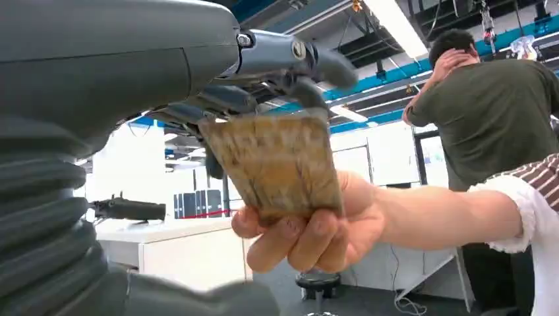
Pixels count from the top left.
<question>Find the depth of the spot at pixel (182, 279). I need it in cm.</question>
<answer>About 44.0 centimetres</answer>
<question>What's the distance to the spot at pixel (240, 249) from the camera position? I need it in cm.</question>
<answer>About 52.0 centimetres</answer>
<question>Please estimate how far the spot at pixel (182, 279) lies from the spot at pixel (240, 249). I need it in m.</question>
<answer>About 0.115 metres</answer>
